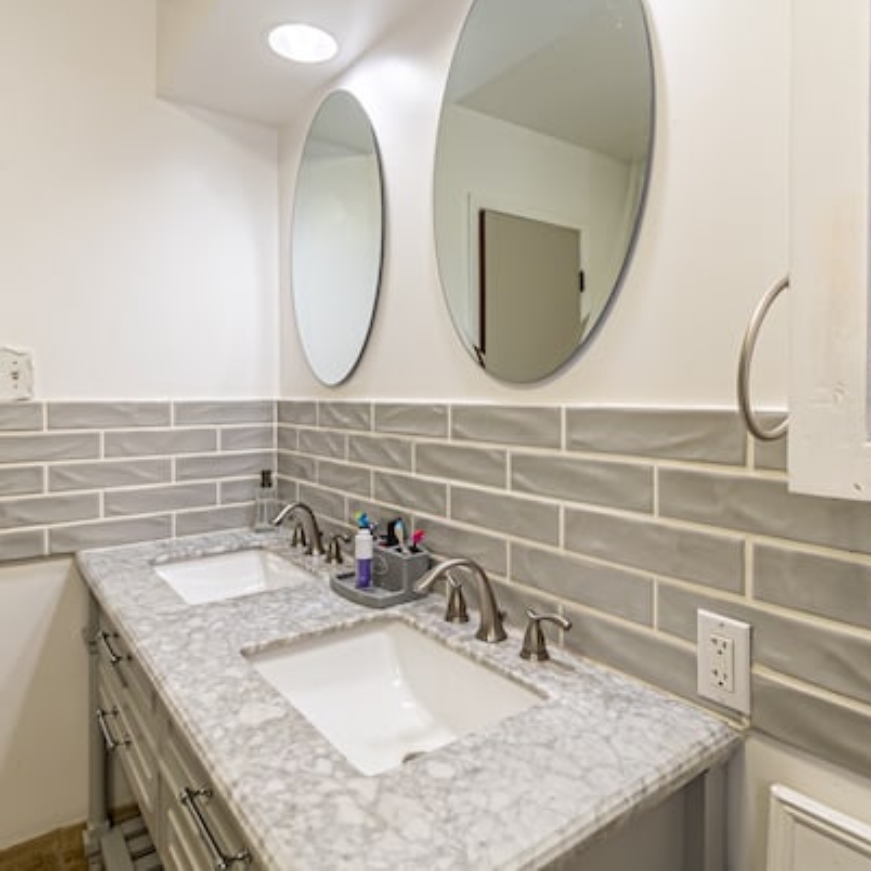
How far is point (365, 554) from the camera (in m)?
1.227
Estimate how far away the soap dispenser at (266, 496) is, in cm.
180.9
